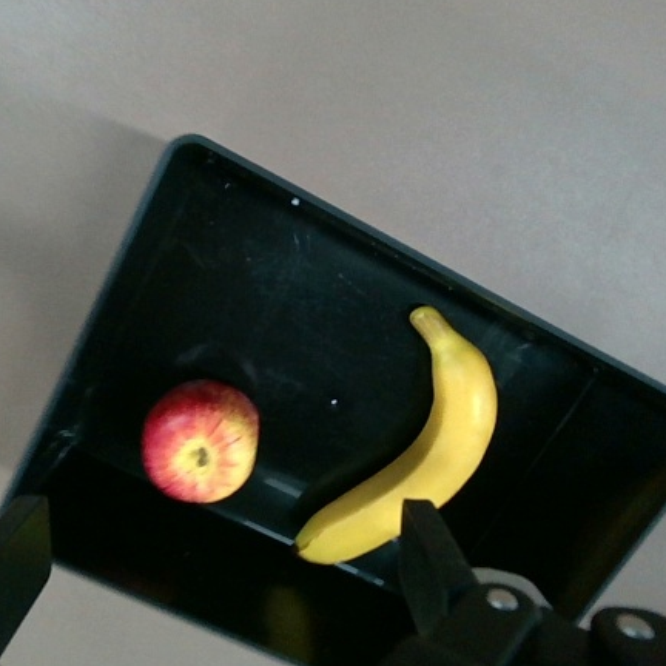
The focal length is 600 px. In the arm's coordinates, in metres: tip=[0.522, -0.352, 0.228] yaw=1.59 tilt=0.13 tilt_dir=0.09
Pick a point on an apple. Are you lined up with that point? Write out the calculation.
Apple: at (199, 443)
Going straight down, the gripper lands at: (243, 324)
Error right in the picture ≈ -0.025 m
Error up in the picture ≈ -0.055 m
Picture right, in the arm's axes = (cos(yaw), sin(yaw)) = (cos(1.59), sin(1.59)) = (-0.019, 1.000)
Picture up, in the arm's axes = (-sin(yaw), cos(yaw)) = (-1.000, -0.019)
Move = error right · picture right + error up · picture up = -0.025 · (-0.019, 1.000) + (-0.055) · (-1.000, -0.019) = (0.055, -0.024) m
Target = tip + move = (0.522, -0.352) + (0.055, -0.024) = (0.577, -0.376) m
Distance to move = √(0.055² + (-0.024)²) = 0.060 m
Lined up (within 0.02 m)? 0.060 ≥ 0.02, so no
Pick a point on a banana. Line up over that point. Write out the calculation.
Banana: at (443, 429)
Going straight down, the gripper lands at: (243, 324)
Error right in the picture ≈ 0.125 m
Error up in the picture ≈ -0.061 m
Picture right, in the arm's axes = (cos(yaw), sin(yaw)) = (cos(1.59), sin(1.59)) = (-0.019, 1.000)
Picture up, in the arm's axes = (-sin(yaw), cos(yaw)) = (-1.000, -0.019)
Move = error right · picture right + error up · picture up = 0.125 · (-0.019, 1.000) + (-0.061) · (-1.000, -0.019) = (0.059, 0.126) m
Target = tip + move = (0.522, -0.352) + (0.059, 0.126) = (0.581, -0.226) m
Distance to move = √(0.059² + 0.126²) = 0.139 m
Lined up already (within 0.02 m)? 0.139 ≥ 0.02, so no
